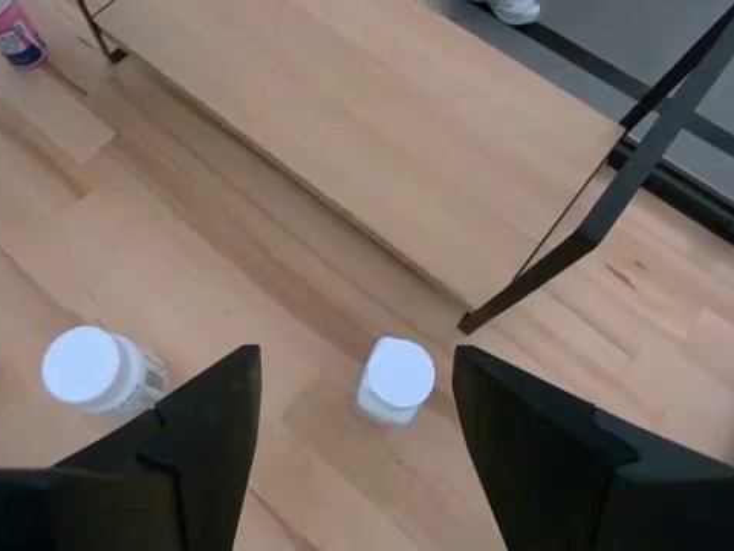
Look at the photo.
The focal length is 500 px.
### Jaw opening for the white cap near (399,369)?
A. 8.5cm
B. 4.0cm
B. 4.0cm

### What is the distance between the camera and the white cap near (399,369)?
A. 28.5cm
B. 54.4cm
A. 28.5cm

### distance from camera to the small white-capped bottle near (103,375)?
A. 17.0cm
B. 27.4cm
B. 27.4cm

